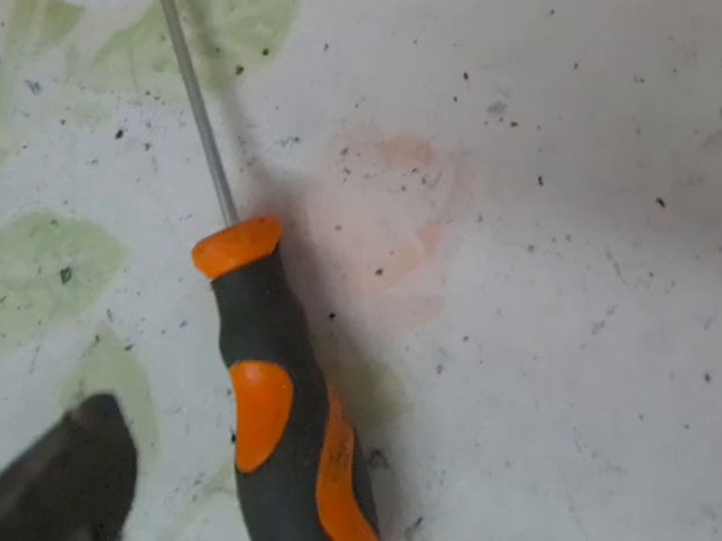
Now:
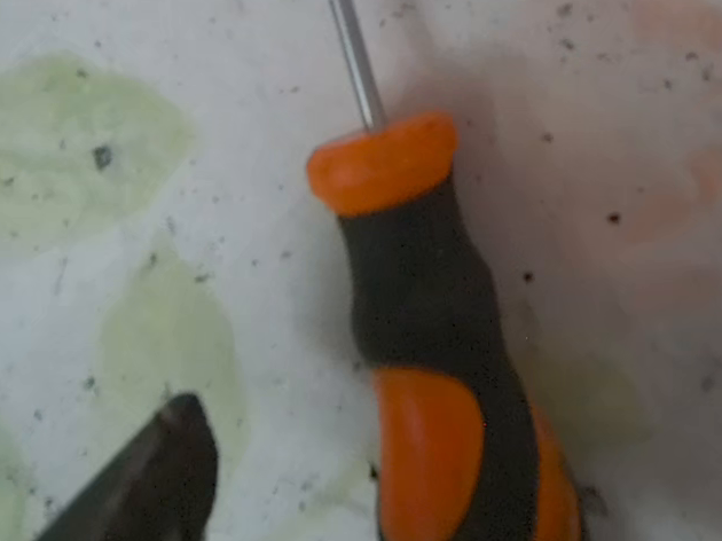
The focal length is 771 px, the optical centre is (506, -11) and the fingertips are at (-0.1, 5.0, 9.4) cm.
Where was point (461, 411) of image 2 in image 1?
[279, 380]
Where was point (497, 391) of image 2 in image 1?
[304, 371]
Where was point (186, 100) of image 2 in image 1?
[120, 231]
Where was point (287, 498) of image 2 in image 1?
[184, 493]
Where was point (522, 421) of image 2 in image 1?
[319, 387]
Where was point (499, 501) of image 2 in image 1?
[302, 430]
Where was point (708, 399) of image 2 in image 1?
[441, 378]
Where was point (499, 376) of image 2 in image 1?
[307, 366]
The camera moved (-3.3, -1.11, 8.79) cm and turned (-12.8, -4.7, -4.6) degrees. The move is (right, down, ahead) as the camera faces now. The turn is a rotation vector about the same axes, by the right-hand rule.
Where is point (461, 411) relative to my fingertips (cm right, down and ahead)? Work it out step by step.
Same point in image 1: (279, 380)
Lens distortion: small
Corrected for the turn = (279, 380) rotated by (12.8, 4.7, 4.6) degrees = (340, 162)
Shift in y = 162 − 411 = -249 px
Pixels from centre = 162 − (-11) = 173 px
Depth = (focal length × move down − pixels from centre × move ahead) / shift = (771 × (-1.11) − 173 × 8.79) / (-249) = (-855.81 − 1520.67) / (-249) = -2376.48 / (-249) = 9.5 cm
Right of the camera ≈ -0.5 cm
Down from the camera ≈ 4.9 cm
From the fingertips = (right, down, depth) − fingertips = (-0.5, 4.9, 9.5) − (-0.1, 5.0, 9.4) = (-0.4, -0.1, 0.1) cm
Between the fingers? yes
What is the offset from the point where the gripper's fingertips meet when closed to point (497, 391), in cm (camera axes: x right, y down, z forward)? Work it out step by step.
Same point in image 1: (304, 371)
Lens distortion: small
Corrected for the turn = (304, 371) rotated by (12.8, 4.7, 4.6) degrees = (363, 157)
Shift in y = 157 − 391 = -234 px
Pixels from centre = 157 − (-11) = 168 px
Depth = (focal length × move down − pixels from centre × move ahead) / shift = (771 × (-1.11) − 168 × 8.79) / (-234) = (-855.81 − 1476.72) / (-234) = -2332.53 / (-234) = 10.0 cm
Right of the camera ≈ -0.1 cm
Down from the camera ≈ 4.9 cm
From the fingertips = (right, down, depth) − fingertips = (-0.1, 4.9, 10.0) − (-0.1, 5.0, 9.4) = (0.0, -0.1, 0.6) cm
Between the fingers? maybe
